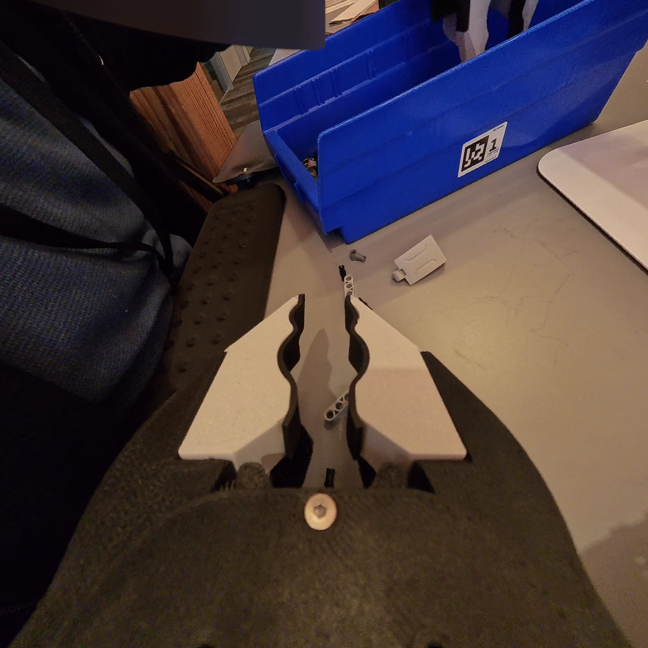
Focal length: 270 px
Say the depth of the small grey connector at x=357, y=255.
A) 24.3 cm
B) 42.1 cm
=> A
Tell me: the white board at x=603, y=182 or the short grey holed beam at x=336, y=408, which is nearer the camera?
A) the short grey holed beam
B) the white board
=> A
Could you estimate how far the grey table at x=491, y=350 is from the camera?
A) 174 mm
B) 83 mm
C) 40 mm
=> A
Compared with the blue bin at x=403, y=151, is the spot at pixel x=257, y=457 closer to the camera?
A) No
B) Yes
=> B
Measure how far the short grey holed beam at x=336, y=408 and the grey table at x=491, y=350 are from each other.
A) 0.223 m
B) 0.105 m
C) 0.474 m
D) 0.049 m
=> B
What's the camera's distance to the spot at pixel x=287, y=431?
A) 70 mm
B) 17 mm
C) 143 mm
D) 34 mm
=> A
